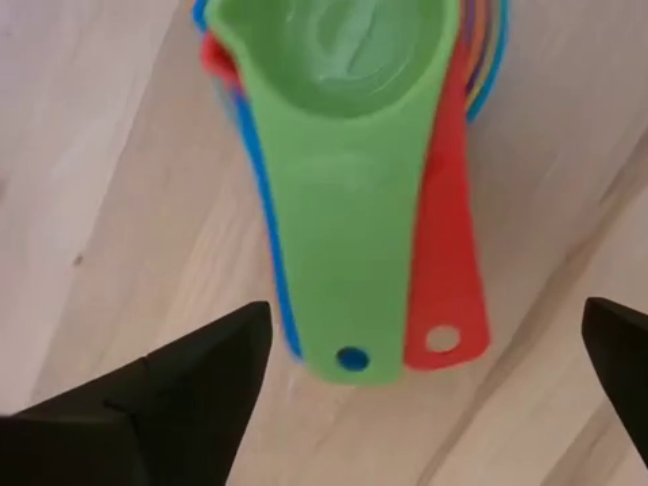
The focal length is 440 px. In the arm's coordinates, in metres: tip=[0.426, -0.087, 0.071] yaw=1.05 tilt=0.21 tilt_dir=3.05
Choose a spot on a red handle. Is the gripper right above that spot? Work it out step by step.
Red handle: at (444, 272)
Spot straight below the gripper: (431, 308)
Offset right in the picture ~ 0.003 m
Offset up in the picture ~ 0.011 m
Picture right, in the arm's axes = (cos(yaw), sin(yaw)) = (cos(1.05), sin(1.05)) = (0.498, 0.867)
Picture up, in the arm's axes = (-sin(yaw), cos(yaw)) = (-0.867, 0.498)
Move = offset right * picture right + offset up * picture up = 0.003 * (0.498, 0.867) + 0.011 * (-0.867, 0.498) = (-0.008, 0.008) m
Target = tip + move = (0.426, -0.087) + (-0.008, 0.008) = (0.418, -0.079) m
Distance to move = sqrt((-0.008)**2 + 0.008**2) = 0.011 m
Lined up (within 0.02 m)? 0.011 < 0.02, so yes
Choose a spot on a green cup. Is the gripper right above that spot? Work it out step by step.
Green cup: at (348, 162)
Spot straight below the gripper: (431, 308)
Offset right in the picture ~ -0.022 m
Offset up in the picture ~ 0.040 m
Picture right, in the arm's axes = (cos(yaw), sin(yaw)) = (cos(1.05), sin(1.05)) = (0.498, 0.867)
Picture up, in the arm's axes = (-sin(yaw), cos(yaw)) = (-0.867, 0.498)
Move = offset right * picture right + offset up * picture up = -0.022 * (0.498, 0.867) + 0.040 * (-0.867, 0.498) = (-0.046, 0.001) m
Target = tip + move = (0.426, -0.087) + (-0.046, 0.001) = (0.380, -0.086) m
Distance to move = sqrt((-0.046)**2 + 0.001**2) = 0.046 m
Lined up (within 0.02 m)? 0.046 >= 0.02, so no
